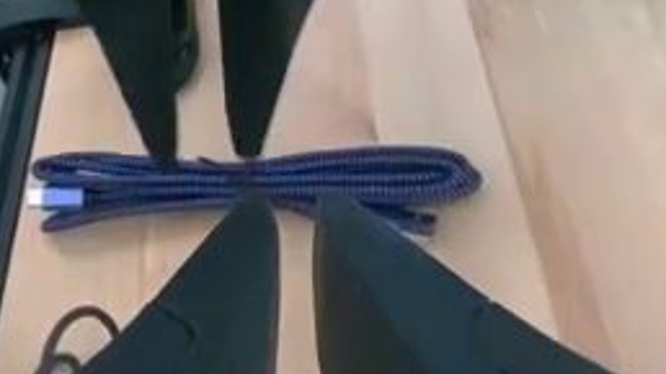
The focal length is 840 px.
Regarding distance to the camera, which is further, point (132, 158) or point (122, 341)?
point (132, 158)

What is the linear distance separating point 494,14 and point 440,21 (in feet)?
0.074

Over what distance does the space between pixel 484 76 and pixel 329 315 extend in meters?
0.257

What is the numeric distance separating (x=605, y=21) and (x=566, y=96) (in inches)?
1.68

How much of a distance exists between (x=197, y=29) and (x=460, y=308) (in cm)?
32.0

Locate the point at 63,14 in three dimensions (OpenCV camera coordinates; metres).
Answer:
(-0.135, -0.086, 0.401)

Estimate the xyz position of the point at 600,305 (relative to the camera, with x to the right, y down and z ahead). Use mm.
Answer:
(82, 36, 280)

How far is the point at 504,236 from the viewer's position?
29.9 cm

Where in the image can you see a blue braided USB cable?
[251, 179]

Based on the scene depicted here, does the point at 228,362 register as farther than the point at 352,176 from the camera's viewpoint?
No

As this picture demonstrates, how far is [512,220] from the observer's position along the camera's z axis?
0.993 feet

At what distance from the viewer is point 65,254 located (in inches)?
12.72

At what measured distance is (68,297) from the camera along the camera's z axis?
0.312 meters

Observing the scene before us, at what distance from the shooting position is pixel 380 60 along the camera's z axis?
14.01 inches

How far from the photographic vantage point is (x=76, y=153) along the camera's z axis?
331mm

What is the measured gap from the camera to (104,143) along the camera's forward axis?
356 millimetres

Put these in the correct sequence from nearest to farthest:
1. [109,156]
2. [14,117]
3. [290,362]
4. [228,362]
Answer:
[228,362], [290,362], [109,156], [14,117]

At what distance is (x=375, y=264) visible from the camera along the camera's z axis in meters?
0.087
